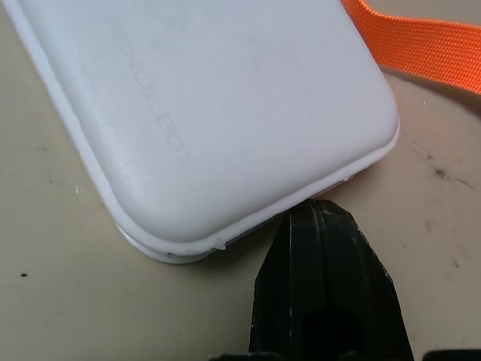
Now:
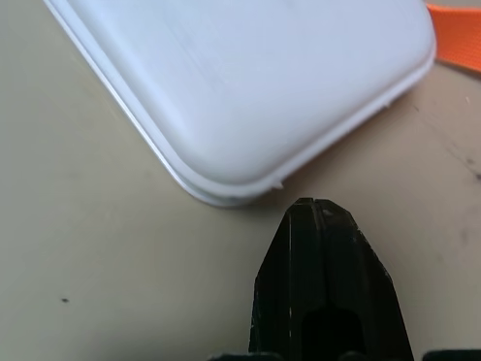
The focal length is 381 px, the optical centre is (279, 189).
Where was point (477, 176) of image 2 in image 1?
[436, 170]
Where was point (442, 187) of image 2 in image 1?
[405, 180]
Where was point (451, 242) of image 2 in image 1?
[416, 231]
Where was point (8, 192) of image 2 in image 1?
out of view
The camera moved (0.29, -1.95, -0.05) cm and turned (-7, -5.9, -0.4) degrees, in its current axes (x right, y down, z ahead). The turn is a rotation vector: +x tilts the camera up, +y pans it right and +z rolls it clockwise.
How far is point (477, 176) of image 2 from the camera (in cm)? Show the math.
Match in image 1: (436, 170)
Lens distortion: small
Without the rotation = (436, 170) rotated by (7, 5.9, 0.4) degrees = (487, 122)
Parallax in y = 122 − 176 = -54 px
Pixels from centre = 122 − 189 = -67 px
Depth = (focal length × move down − pixels from centre × move ahead) ÷ parallax = (381 × (-1.95) − (-67) × (-0.05)) ÷ (-54) = (-742.95 − 3.35) ÷ (-54) = -746.3 ÷ (-54) = 13.8 cm
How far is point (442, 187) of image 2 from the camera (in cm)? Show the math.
Match in image 1: (405, 180)
Lens distortion: small
Without the rotation = (405, 180) rotated by (7, 5.9, 0.4) degrees = (452, 133)
Parallax in y = 133 − 187 = -54 px
Pixels from centre = 133 − 189 = -56 px
Depth = (focal length × move down − pixels from centre × move ahead) ÷ parallax = (381 × (-1.95) − (-56) × (-0.05)) ÷ (-54) = (-742.95 − 2.8) ÷ (-54) = -745.75 ÷ (-54) = 13.8 cm
